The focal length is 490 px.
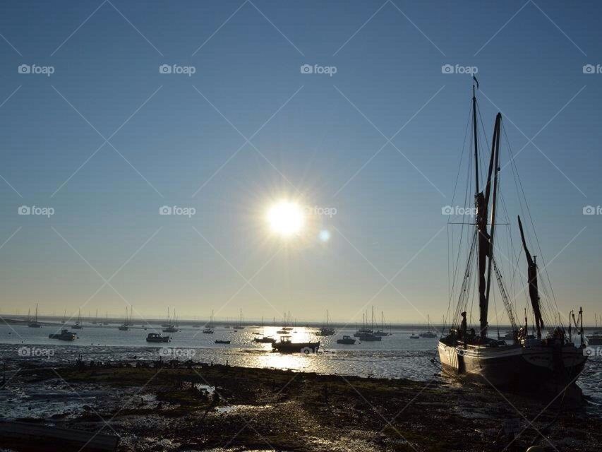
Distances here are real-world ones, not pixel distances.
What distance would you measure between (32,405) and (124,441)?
565 inches

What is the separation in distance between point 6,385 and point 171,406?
19969mm

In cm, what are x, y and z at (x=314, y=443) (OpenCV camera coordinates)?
(63, 1013, 2299)

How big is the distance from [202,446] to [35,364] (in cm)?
4800

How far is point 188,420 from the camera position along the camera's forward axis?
27.3 metres

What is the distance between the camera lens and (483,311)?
170 ft

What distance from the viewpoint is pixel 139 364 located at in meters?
60.1

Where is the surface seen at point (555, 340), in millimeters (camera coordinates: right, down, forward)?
(20097, 9020, 38838)

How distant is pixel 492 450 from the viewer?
21.8 meters

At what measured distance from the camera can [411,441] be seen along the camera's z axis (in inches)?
926

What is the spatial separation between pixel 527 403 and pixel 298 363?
45234 millimetres

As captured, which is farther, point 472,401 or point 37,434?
point 472,401

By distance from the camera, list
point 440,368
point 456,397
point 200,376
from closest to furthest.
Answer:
point 456,397
point 200,376
point 440,368

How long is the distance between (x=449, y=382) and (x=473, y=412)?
18341 mm

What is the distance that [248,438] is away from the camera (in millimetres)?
23347

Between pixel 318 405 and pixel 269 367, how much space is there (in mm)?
34923

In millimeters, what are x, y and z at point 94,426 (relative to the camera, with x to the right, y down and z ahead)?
(-10658, 10356, 25600)

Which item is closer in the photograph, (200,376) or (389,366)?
(200,376)

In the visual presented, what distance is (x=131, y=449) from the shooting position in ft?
70.3

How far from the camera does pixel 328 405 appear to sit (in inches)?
1316

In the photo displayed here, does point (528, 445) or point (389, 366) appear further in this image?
point (389, 366)

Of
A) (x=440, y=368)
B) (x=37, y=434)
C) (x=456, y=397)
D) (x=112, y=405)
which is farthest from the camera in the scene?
(x=440, y=368)

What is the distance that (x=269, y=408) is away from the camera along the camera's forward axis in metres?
31.9
